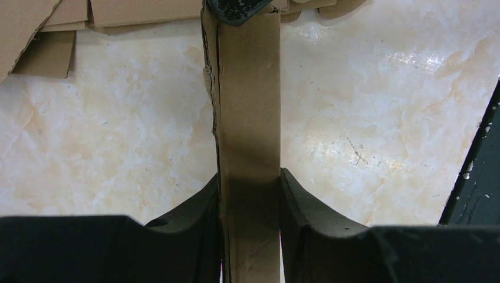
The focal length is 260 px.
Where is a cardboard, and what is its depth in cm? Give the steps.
Pixel: (242, 72)
Edges: (216, 144), (279, 144)
Apparent size = 279 - 216 = 63 px
True size ~ 3.0 cm
Depth = focal length * true size / apparent size = 260 * 3.0 / 63 = 12.4 cm
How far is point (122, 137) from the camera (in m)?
0.278
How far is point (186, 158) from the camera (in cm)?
27.2
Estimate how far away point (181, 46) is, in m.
0.256
